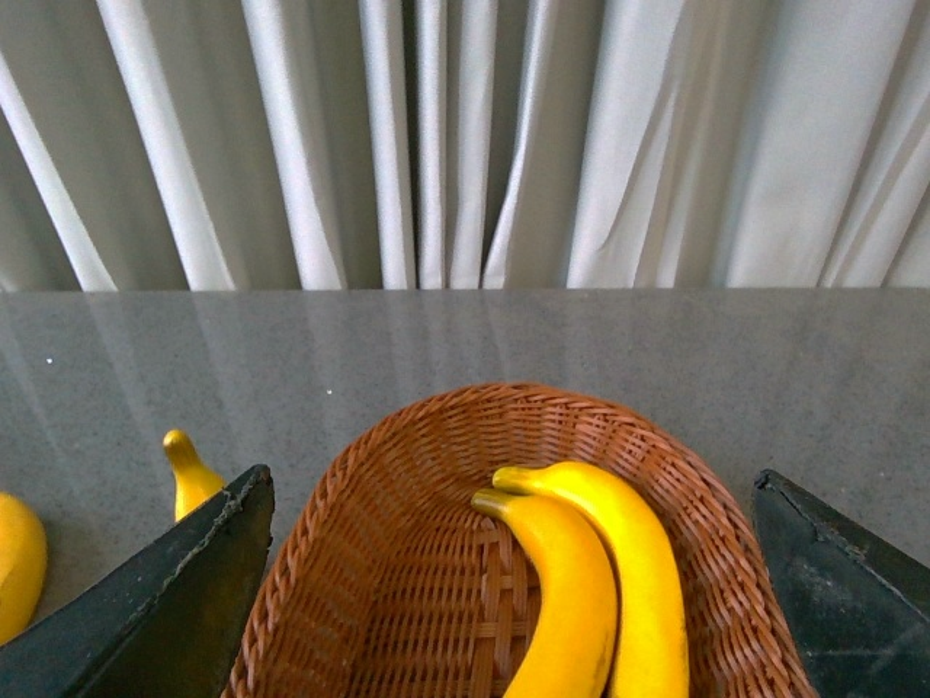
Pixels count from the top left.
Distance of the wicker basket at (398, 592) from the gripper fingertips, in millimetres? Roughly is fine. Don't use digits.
Two hundred sixty-three millimetres
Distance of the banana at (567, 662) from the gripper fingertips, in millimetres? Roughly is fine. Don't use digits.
One hundred ninety-four millimetres
